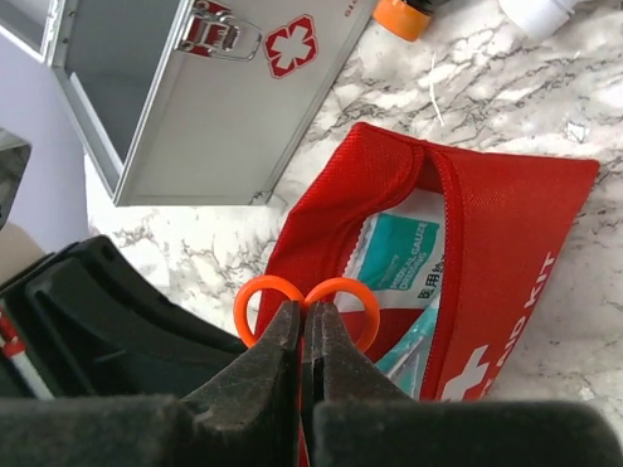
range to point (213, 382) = 8.7 centimeters
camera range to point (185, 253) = 48.6 centimeters
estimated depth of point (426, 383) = 17.5 centimeters
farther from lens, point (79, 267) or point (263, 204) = point (263, 204)
